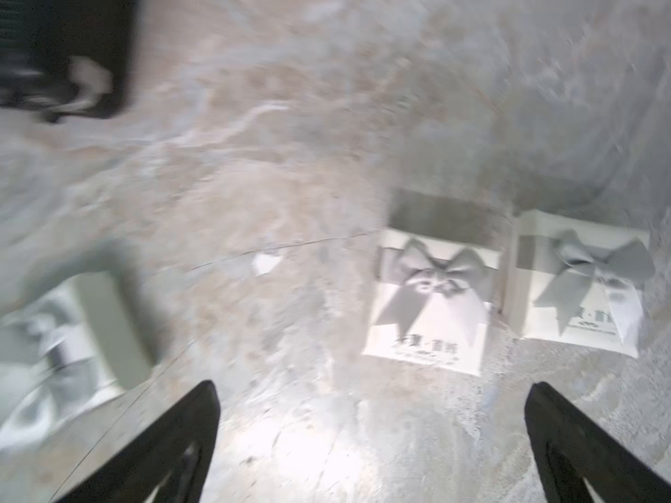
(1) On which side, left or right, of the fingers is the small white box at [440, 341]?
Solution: right
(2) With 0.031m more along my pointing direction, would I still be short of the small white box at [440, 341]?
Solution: yes
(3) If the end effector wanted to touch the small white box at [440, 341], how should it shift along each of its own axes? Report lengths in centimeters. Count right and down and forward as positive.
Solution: [4, 5, 7]
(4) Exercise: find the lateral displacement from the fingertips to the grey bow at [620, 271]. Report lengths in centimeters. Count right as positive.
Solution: 15
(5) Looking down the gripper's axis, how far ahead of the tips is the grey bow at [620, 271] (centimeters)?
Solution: 10
